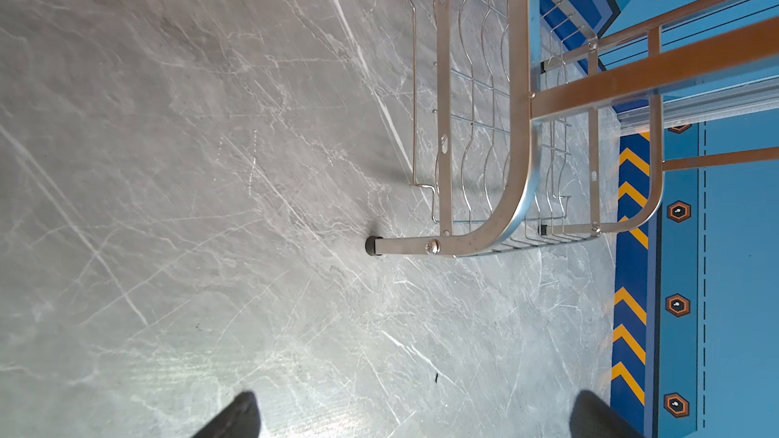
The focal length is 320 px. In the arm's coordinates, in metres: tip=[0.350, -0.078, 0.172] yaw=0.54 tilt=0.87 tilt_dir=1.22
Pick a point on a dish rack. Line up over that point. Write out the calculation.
Dish rack: at (494, 113)
Where the gripper would land: (248, 317)
Offset right in the picture ≈ 0.285 m
Offset up in the picture ≈ 0.198 m
Picture right, in the arm's axes = (cos(yaw), sin(yaw)) = (cos(0.54), sin(0.54)) = (0.858, 0.514)
Picture up, in the arm's axes = (-sin(yaw), cos(yaw)) = (-0.514, 0.858)
Move = offset right × picture right + offset up × picture up = 0.285 × (0.858, 0.514) + 0.198 × (-0.514, 0.858) = (0.143, 0.316) m
Target = tip + move = (0.350, -0.078) + (0.143, 0.316) = (0.493, 0.238) m
Length of the move = √(0.143² + 0.316²) = 0.347 m
Lined up before moving (within 0.02 m)? 0.347 ≥ 0.02, so no
